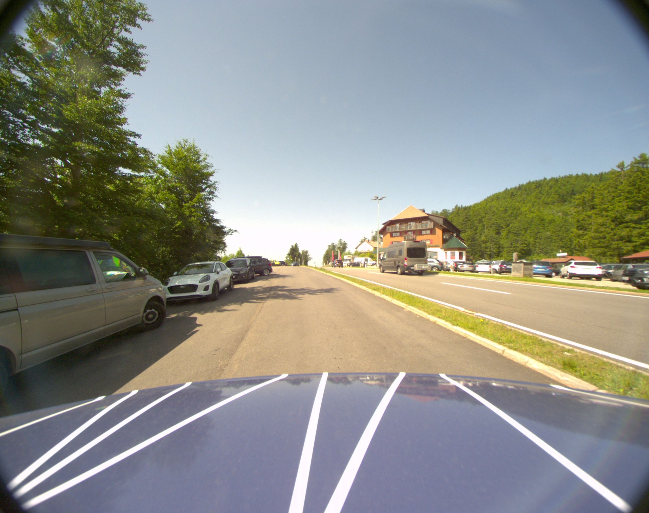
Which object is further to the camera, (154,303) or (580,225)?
(580,225)

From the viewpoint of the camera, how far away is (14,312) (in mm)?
2777

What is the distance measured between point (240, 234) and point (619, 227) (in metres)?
59.7

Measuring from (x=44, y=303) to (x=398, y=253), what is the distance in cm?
1831

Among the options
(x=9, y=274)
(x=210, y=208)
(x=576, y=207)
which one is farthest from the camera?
(x=576, y=207)

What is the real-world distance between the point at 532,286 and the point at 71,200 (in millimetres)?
18902

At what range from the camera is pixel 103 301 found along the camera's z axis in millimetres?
4041

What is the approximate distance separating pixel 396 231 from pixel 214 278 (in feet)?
232

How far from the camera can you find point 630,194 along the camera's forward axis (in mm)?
40169

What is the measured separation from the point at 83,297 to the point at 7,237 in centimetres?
454

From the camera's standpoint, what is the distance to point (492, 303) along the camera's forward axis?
24.1 feet

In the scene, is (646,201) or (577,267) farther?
(646,201)

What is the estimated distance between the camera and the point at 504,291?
9.77 m

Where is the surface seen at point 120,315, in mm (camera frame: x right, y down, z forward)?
(-3929, 1083, 4359)

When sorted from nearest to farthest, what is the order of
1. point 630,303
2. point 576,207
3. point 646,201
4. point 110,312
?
point 110,312 → point 630,303 → point 646,201 → point 576,207

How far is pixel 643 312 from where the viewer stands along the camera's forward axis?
19.4ft

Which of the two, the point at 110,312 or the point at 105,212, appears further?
the point at 105,212

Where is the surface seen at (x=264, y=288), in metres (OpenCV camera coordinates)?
(-3.23, 1.57, 12.04)

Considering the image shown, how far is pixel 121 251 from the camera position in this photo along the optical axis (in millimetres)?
7669

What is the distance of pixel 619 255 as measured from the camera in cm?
3999

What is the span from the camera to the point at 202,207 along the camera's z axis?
14970 mm

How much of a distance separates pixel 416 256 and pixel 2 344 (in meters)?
17.6

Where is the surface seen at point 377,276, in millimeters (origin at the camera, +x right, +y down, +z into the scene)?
(4117, 1405, 18220)
